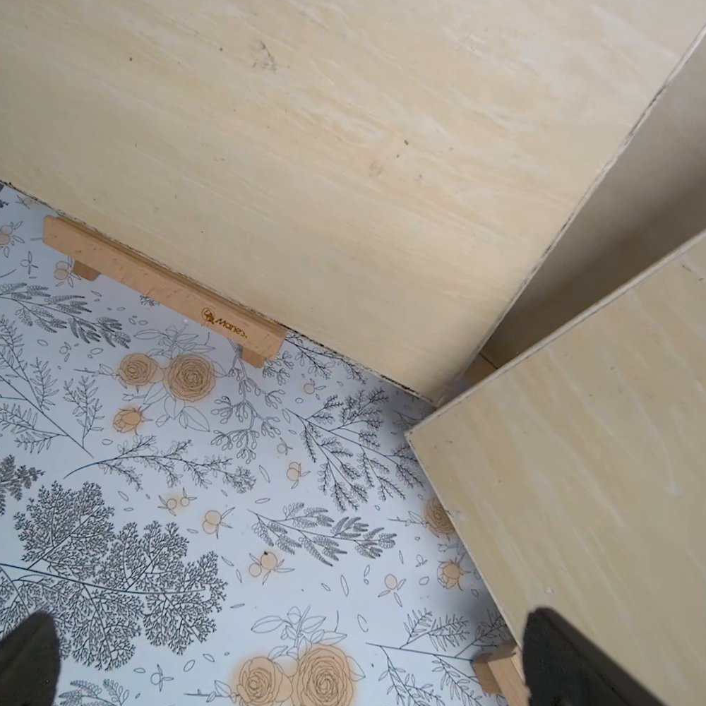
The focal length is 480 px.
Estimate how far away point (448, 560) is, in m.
0.357
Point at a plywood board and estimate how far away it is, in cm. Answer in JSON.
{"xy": [695, 479], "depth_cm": 22.5}
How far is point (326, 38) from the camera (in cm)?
25.8
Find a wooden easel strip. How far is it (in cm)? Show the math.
Pixel: (168, 287)
Endpoints: (43, 232), (277, 350)
Size in pixels = √((277 − 43)² + (350 − 232)²) = 262 px
Actual size ≈ 19.0 cm
Depth = focal length × actual size ÷ size in pixels = 480 × 19.0 ÷ 262 = 34.8 cm
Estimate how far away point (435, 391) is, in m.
0.349
